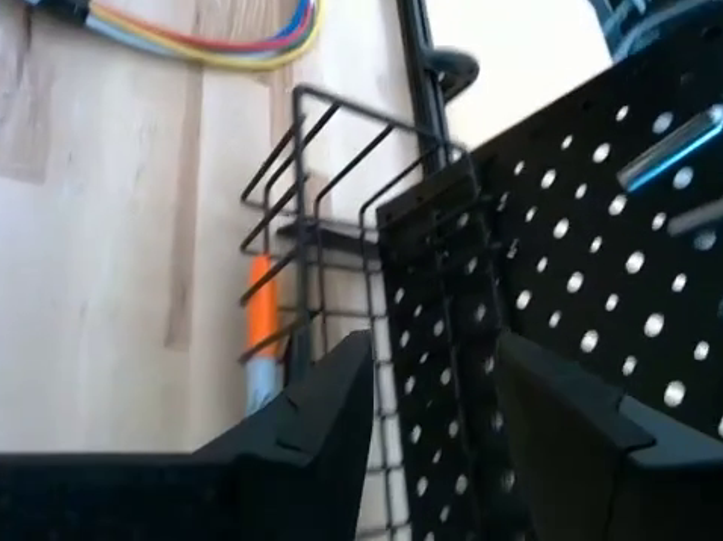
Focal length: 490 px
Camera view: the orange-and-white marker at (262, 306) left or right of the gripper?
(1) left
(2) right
1
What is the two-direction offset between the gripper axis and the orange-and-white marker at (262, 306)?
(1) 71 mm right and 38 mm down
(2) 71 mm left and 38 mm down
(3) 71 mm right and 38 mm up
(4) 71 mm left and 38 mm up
2
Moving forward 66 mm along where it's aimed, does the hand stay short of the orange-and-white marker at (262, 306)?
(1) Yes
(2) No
1
